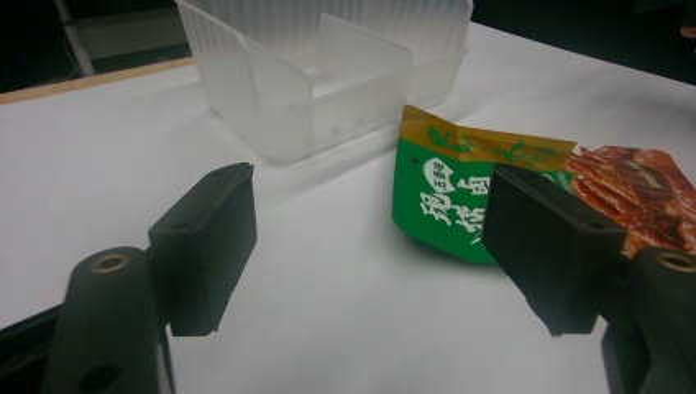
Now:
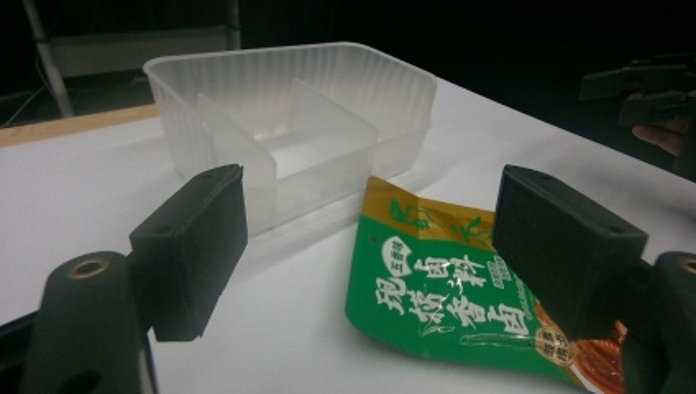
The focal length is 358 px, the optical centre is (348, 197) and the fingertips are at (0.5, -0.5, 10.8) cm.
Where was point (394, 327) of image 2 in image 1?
[444, 236]
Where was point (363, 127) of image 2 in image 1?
[397, 50]
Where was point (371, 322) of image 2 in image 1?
[421, 230]
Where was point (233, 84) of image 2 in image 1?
[263, 22]
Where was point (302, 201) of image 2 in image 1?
[339, 127]
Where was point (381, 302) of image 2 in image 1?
[427, 214]
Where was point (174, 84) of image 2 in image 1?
[204, 8]
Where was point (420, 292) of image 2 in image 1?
[465, 206]
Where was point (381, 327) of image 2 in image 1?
[431, 235]
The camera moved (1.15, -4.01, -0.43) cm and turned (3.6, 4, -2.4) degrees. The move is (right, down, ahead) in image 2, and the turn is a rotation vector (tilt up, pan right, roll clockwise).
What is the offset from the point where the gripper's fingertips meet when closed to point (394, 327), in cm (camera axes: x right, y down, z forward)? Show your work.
Same point in image 1: (444, 236)
Lens distortion: small
Corrected for the turn = (444, 236) rotated by (-3.6, -4, 2.4) degrees = (416, 262)
Disparity in y = 262 − 327 = -65 px
Pixels from centre = 262 − 197 = 65 px
Depth = (focal length × move down − pixels from centre × move ahead) ÷ disparity = (358 × (-4.01) − 65 × (-0.43)) ÷ (-65) = (-1435.58 − (-27.95)) ÷ (-65) = -1407.63 ÷ (-65) = 21.7 cm
Right of the camera = (x − centre x) × depth ÷ focal length = (394 − 348) × 21.7 ÷ 358 = 2.8 cm
Down from the camera = (y − centre y) × depth ÷ focal length = (327 − 197) × 21.7 ÷ 358 = 7.9 cm
From the fingertips = (right, down, depth) − fingertips = (2.8, 7.9, 21.7) − (0.5, -0.5, 10.8) = (2.3, 8.4, 10.9) cm
Between the fingers? no
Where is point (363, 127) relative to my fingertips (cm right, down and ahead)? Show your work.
Same point in image 1: (397, 50)
Lens distortion: small
Corrected for the turn = (397, 50) rotated by (-3.6, -4, 2.4) degrees = (376, 78)
Disparity in y = 78 − 127 = -49 px
Pixels from centre = 78 − 197 = -119 px
Depth = (focal length × move down − pixels from centre × move ahead) ÷ disparity = (358 × (-4.01) − (-119) × (-0.43)) ÷ (-49) = (-1435.58 − 51.17) ÷ (-49) = -1486.75 ÷ (-49) = 30.3 cm
Right of the camera = (x − centre x) × depth ÷ focal length = (363 − 348) × 30.3 ÷ 358 = 1.3 cm
Down from the camera = (y − centre y) × depth ÷ focal length = (127 − 197) × 30.3 ÷ 358 = -5.9 cm
From the fingertips = (right, down, depth) − fingertips = (1.3, -5.9, 30.3) − (0.5, -0.5, 10.8) = (0.8, -5.4, 19.5) cm
Between the fingers? no
